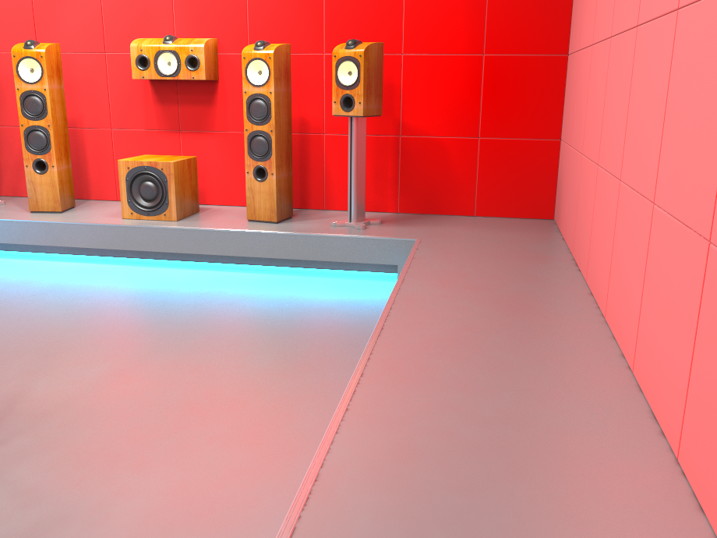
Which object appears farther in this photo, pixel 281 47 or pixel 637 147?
pixel 281 47

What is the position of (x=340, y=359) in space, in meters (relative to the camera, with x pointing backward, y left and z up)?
(-2.76, 0.07, -0.36)

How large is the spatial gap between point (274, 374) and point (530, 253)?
61.5 inches

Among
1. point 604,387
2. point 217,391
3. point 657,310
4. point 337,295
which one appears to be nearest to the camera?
point 657,310

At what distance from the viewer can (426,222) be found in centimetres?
426

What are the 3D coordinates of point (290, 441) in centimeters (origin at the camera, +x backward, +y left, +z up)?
(-211, 21, -53)

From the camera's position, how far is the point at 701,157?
1505 mm

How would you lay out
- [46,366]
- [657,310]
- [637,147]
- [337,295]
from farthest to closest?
[337,295] → [46,366] → [637,147] → [657,310]

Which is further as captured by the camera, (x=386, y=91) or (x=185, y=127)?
(x=185, y=127)

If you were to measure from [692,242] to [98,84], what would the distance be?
13.9 ft

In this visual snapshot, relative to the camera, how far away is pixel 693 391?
1460 mm

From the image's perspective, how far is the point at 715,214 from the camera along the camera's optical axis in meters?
1.39

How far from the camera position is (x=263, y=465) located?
1.98m

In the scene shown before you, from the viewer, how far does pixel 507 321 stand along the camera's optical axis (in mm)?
2459

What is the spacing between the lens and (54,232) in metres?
4.17

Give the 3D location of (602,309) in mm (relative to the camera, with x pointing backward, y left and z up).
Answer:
(-2562, -904, -152)

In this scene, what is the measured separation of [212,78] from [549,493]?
3716mm

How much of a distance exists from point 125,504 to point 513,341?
49.8 inches

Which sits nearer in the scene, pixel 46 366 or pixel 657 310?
pixel 657 310

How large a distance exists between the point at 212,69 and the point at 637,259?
3.22m

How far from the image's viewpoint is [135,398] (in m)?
2.39

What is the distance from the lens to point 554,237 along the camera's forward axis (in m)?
3.88

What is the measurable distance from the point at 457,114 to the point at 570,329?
2285mm
